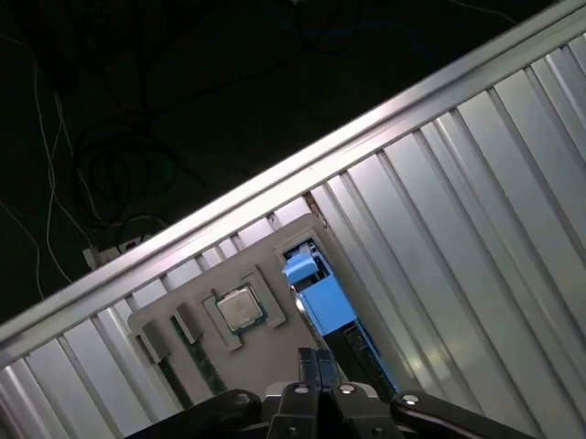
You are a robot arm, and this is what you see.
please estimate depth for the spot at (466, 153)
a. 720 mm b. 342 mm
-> b
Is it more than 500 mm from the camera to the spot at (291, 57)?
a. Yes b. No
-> a
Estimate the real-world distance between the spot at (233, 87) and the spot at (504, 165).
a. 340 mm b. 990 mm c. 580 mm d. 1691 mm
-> b
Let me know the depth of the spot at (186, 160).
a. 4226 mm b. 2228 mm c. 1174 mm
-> c
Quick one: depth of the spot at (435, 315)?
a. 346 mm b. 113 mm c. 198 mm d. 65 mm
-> a
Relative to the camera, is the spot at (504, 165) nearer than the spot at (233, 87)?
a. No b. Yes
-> b
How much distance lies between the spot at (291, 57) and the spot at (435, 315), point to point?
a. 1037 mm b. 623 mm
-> a
